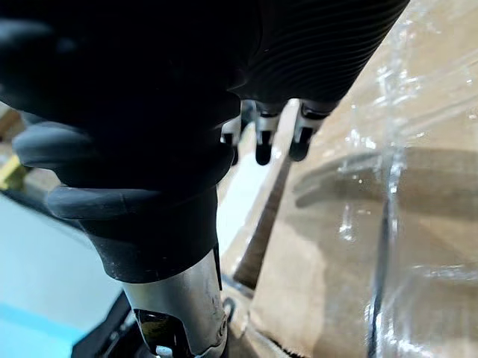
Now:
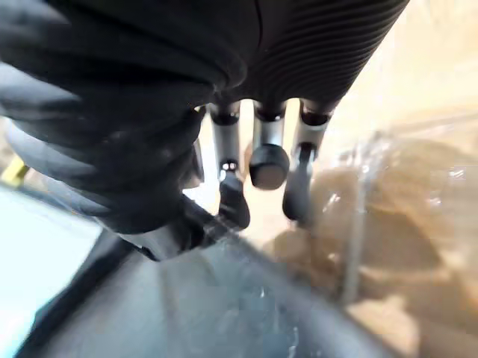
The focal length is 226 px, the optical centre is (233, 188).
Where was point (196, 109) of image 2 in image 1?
on the gripper
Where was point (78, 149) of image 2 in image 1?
on the gripper
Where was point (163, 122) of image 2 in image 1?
on the gripper
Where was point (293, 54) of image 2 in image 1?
on the gripper
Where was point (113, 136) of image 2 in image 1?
on the gripper
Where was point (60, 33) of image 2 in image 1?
on the gripper
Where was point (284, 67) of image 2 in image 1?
on the gripper
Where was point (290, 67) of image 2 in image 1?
on the gripper
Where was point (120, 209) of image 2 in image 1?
on the gripper
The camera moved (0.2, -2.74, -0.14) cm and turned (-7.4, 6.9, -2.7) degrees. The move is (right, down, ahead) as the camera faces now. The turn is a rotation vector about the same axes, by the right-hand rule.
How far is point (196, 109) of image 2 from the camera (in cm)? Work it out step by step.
Match in image 1: it moves with the camera, so can't triangulate
Depth by eye ≈ 6.4 cm
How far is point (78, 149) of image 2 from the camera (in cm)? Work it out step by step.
Match in image 1: it moves with the camera, so can't triangulate
Depth by eye ≈ 4.8 cm
